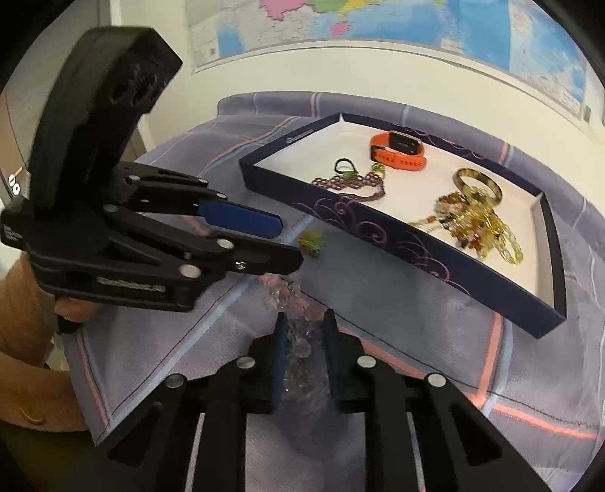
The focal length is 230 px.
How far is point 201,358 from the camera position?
11.9 centimetres

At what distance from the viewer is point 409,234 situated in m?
0.132

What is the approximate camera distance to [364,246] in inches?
6.37

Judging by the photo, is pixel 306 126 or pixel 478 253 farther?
pixel 306 126

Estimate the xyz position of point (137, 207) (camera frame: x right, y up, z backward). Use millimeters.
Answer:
(-104, 34, -115)

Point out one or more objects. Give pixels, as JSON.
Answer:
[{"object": "clear bead bracelet", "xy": [291, 302]}]

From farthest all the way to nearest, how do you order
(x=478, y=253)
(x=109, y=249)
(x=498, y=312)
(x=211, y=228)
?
(x=211, y=228) > (x=478, y=253) > (x=498, y=312) > (x=109, y=249)

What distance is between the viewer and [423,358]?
0.353 feet

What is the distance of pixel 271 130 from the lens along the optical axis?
1.063ft

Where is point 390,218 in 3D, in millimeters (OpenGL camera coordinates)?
(53, 27, -134)

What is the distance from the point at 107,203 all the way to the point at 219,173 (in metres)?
0.190

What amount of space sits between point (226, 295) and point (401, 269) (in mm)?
118

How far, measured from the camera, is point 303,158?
24.6cm

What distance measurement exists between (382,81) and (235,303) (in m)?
0.390

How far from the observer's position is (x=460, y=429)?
0.045 meters

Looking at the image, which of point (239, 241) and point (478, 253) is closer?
point (239, 241)

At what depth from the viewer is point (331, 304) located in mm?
136

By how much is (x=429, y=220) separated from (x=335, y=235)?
0.257 ft
